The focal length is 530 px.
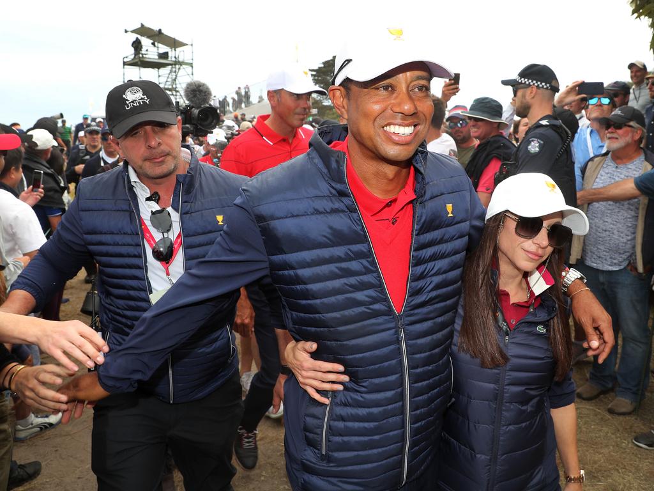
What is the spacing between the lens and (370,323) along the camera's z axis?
72.2 inches

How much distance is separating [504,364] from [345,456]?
0.77 meters

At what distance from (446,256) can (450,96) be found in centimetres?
437

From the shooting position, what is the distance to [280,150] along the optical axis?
4.63 m

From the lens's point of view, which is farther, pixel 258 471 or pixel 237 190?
pixel 258 471

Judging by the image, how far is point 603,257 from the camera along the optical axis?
4883 millimetres

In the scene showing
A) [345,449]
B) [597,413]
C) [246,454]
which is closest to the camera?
[345,449]

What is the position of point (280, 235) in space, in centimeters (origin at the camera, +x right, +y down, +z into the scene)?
(-16, -3, 184)

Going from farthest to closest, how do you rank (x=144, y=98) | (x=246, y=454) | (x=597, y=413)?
1. (x=597, y=413)
2. (x=246, y=454)
3. (x=144, y=98)

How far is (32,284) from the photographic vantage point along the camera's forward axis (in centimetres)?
260

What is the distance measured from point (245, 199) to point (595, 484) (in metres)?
3.67

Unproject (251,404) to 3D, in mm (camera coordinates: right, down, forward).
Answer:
(-586, 1229, 4086)

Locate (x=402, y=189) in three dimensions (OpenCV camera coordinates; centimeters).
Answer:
(29, -22, 205)

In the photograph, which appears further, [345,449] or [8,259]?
[8,259]

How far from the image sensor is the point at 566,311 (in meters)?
2.40

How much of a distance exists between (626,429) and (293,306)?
164 inches

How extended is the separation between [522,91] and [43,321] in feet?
14.2

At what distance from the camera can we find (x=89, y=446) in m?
4.61

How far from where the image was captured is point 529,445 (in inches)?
86.6

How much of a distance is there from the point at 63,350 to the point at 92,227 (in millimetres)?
838

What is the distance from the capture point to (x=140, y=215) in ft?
8.88

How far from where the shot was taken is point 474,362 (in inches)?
85.7

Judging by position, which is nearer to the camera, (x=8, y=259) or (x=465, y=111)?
(x=8, y=259)
